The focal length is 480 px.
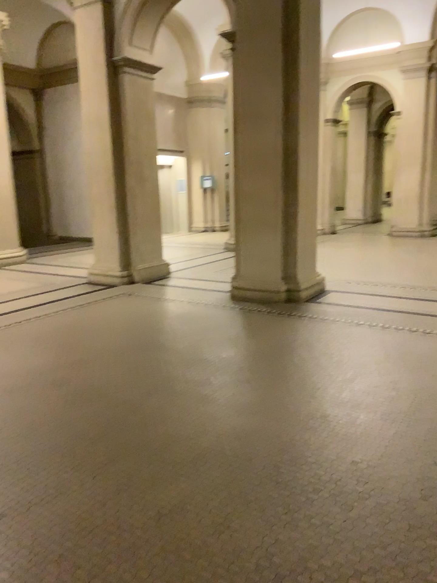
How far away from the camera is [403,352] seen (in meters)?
4.01

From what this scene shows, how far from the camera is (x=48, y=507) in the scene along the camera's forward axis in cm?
216

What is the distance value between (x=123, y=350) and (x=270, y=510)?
7.86 ft

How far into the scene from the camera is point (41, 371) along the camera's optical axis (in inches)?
149

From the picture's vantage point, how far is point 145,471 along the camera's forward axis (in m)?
2.41

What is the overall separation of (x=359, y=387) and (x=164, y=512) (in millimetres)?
1781

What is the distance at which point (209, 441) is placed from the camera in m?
2.68

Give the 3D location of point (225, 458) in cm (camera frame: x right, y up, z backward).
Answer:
(4, -90, -252)

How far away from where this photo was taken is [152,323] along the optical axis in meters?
4.96

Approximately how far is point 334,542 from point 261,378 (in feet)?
5.62

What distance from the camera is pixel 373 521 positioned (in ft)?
6.60

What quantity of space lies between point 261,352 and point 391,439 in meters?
1.59

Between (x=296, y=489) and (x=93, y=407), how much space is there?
148cm

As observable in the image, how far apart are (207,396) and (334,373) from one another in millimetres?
1014

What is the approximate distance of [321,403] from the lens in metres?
3.14

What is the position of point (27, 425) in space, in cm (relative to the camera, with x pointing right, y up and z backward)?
(-115, -85, -292)

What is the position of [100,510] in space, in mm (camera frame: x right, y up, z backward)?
(-516, -988, -2129)

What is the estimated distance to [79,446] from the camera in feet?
8.73
